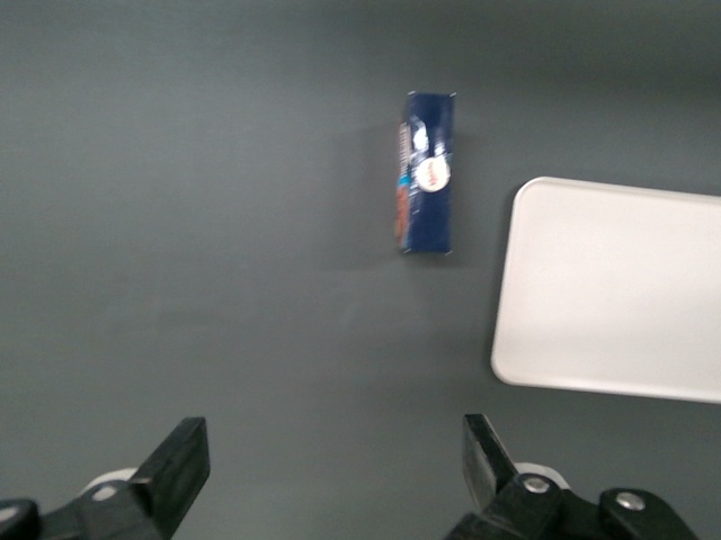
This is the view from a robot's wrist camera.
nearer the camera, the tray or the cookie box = the cookie box
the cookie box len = 16.6 centimeters
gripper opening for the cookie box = 5.8 centimeters
